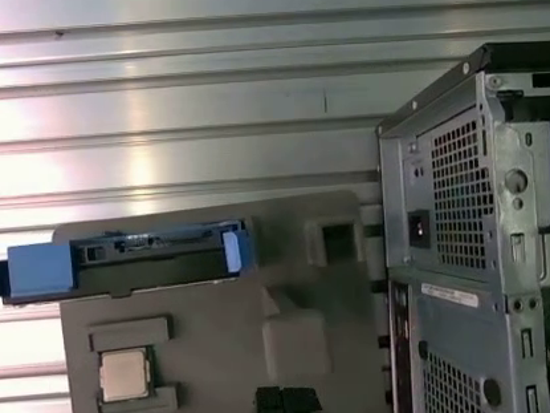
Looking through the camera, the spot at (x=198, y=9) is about 15.1 inches away.
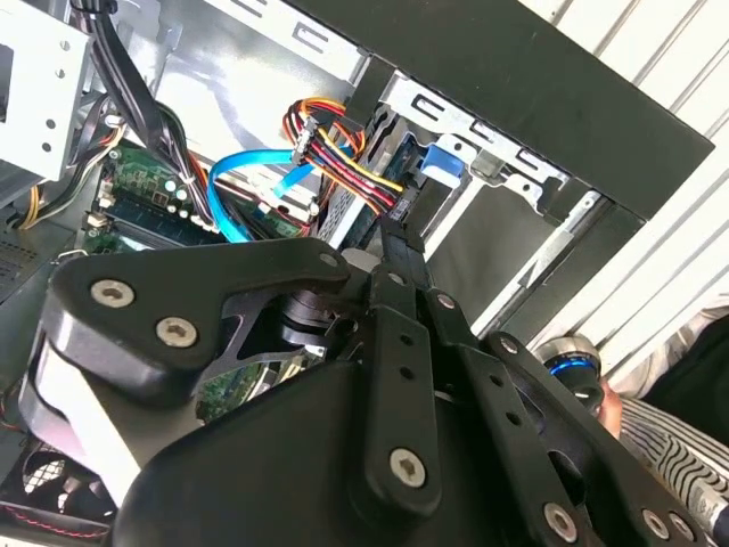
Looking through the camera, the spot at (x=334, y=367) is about 3.4 inches away.
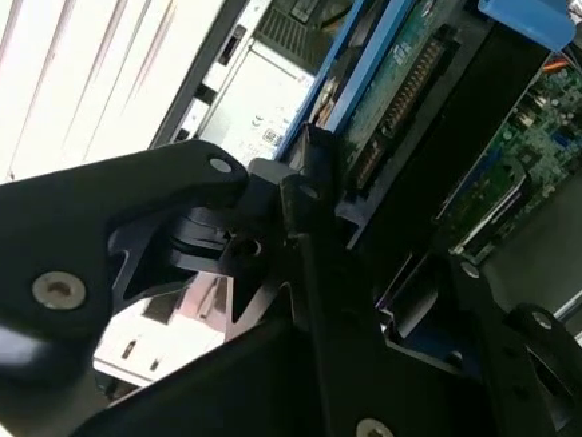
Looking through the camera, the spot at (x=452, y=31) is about 4.3 inches away.
